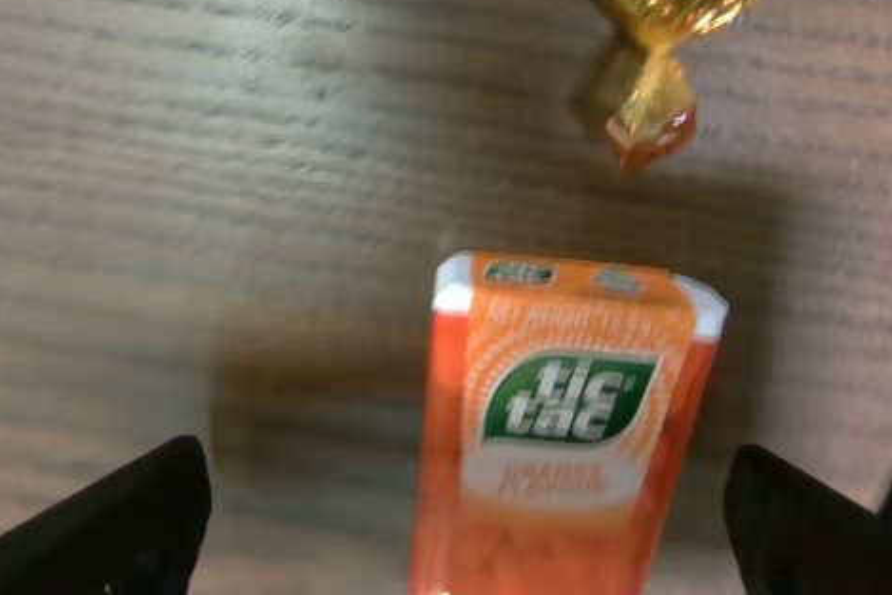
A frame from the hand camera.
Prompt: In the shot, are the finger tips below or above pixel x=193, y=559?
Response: The finger tips appear above pixel x=193, y=559 in the shot.

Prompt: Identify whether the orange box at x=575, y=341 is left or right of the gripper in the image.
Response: Right, no doubt.

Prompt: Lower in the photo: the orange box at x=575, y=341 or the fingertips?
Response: The fingertips are lower in the photo.

